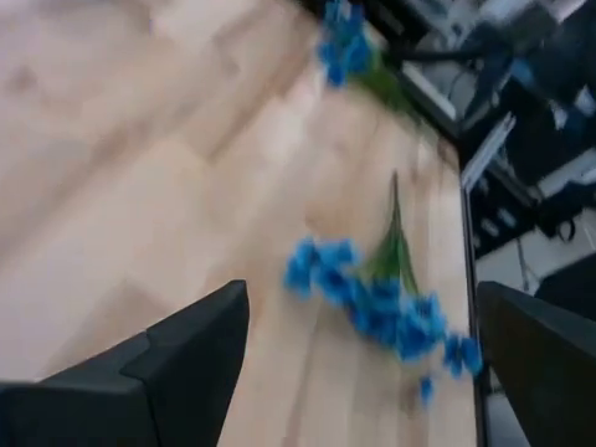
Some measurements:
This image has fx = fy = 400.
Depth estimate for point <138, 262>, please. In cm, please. 25.2 centimetres.
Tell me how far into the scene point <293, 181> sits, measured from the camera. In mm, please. 385 millimetres.
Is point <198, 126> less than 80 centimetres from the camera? Yes.
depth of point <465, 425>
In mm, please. 342 millimetres.
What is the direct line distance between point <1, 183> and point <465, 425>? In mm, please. 386 millimetres.
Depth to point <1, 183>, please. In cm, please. 23.2 centimetres.
